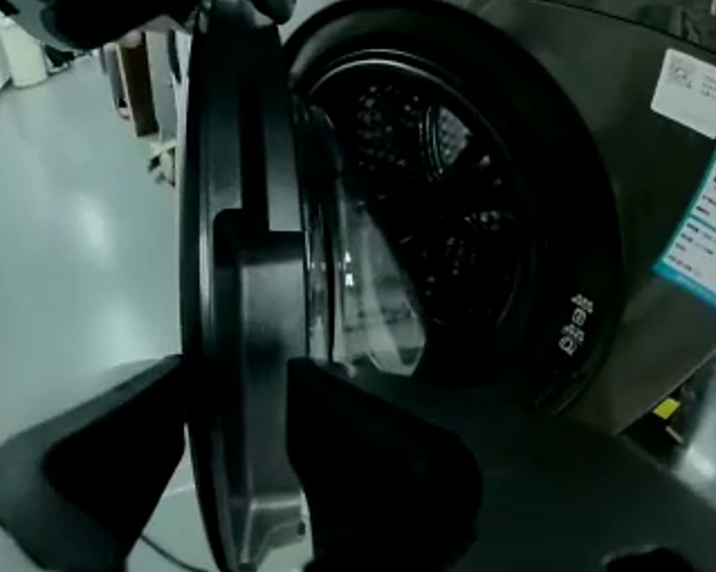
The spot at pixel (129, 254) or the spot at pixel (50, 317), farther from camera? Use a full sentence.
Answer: For the spot at pixel (129, 254) versus the spot at pixel (50, 317), the deeper object is the spot at pixel (129, 254).
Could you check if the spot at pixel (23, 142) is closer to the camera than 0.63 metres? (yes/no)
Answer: No.
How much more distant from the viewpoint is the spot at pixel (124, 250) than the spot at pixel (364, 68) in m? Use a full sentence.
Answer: The depth offset of the spot at pixel (124, 250) relative to the spot at pixel (364, 68) is 0.748 metres.
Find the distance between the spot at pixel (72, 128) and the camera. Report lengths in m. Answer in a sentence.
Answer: The distance between the camera and the spot at pixel (72, 128) comes out to 1.535 metres.
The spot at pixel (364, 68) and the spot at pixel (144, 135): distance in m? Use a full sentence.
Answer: The 3D distance between the spot at pixel (364, 68) and the spot at pixel (144, 135) comes to 1.824 metres.
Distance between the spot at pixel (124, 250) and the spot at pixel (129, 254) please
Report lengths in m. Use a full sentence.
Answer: The Euclidean distance from the spot at pixel (124, 250) to the spot at pixel (129, 254) measures 0.034 metres.
